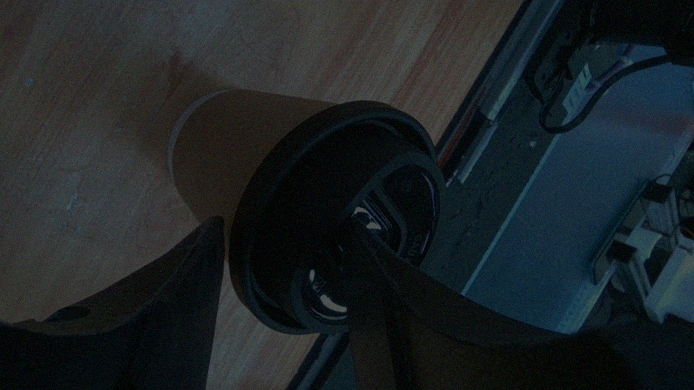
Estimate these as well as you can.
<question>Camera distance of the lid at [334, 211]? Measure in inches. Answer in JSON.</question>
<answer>{"result_in": 5.2}</answer>
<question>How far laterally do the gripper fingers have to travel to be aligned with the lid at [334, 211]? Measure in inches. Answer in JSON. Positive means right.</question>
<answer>{"right_in": 0.6}</answer>
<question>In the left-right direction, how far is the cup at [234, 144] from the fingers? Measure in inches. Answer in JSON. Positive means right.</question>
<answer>{"right_in": -0.7}</answer>
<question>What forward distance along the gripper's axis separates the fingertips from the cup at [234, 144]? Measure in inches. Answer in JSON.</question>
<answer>{"result_in": 1.2}</answer>
